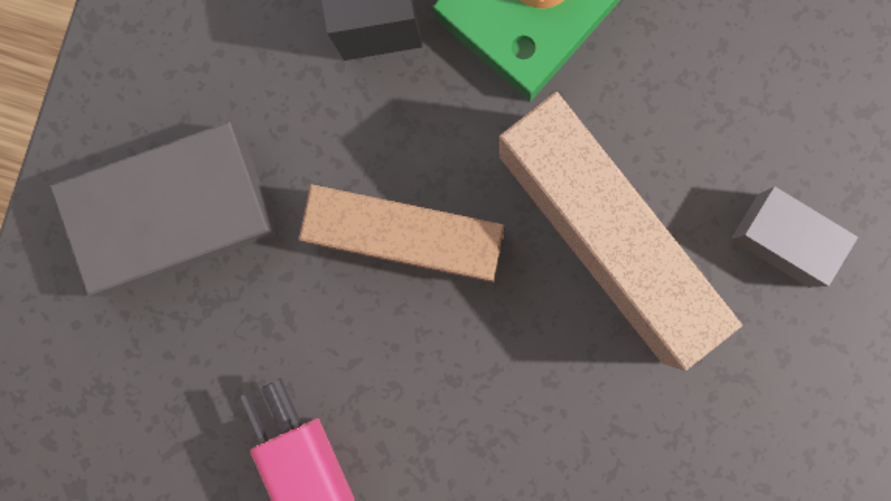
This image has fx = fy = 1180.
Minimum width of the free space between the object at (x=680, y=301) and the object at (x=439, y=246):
0.6 inches
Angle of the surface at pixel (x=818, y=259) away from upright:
90 degrees
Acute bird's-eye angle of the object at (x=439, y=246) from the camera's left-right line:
12 degrees
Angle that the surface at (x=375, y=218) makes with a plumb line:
90 degrees
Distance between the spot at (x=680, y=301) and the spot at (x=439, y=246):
3.4 inches
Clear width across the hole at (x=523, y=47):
0.3 inches
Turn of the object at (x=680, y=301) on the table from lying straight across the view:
52 degrees
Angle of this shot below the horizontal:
86 degrees
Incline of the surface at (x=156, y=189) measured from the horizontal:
0 degrees
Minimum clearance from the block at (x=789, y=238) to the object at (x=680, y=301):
1.0 inches
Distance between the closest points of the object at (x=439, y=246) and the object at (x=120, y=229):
0.5 inches
